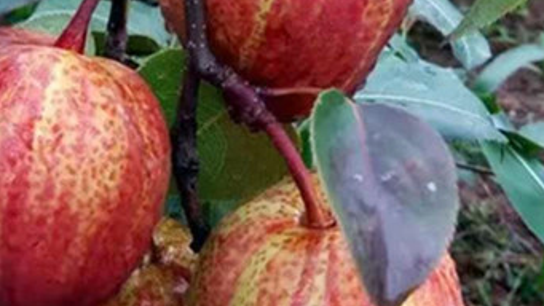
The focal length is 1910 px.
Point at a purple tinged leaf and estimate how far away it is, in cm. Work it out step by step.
Pixel: (386, 192)
Endpoints: (340, 93), (415, 289)
Span in pixels = √((415 − 340)² + (289 − 93)²) = 210 px
Physical span ≈ 4.8 cm
Distance = focal length × physical span ÷ span in pixels = 1910 × 4.8 ÷ 210 = 43.7 cm
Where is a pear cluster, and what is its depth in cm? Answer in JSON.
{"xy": [91, 121], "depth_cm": 46.3}
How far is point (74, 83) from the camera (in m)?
0.467
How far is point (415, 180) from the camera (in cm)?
44.5
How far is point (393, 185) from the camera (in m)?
0.442
